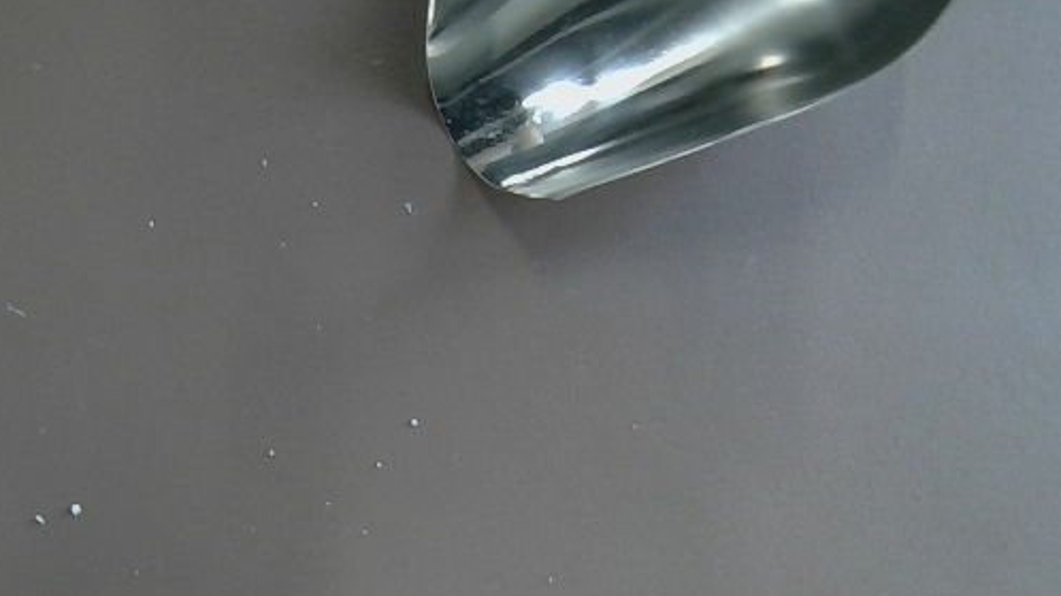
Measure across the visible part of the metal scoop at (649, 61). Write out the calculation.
Physical span ≈ 12.5 cm
Edges: (429, 61), (889, 61)
Apparent span = 889 − 429 = 460 px
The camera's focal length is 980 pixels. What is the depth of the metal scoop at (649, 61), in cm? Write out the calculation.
Distance = focal length × physical span ÷ apparent span = 980 × 12.5 ÷ 460 = 26.6 cm
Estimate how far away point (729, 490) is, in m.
0.297
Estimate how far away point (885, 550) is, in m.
0.298
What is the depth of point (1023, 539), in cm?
29.8
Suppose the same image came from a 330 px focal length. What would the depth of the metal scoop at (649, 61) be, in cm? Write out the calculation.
Distance = focal length × physical span ÷ apparent span = 330 × 12.5 ÷ 460 = 9.0 cm
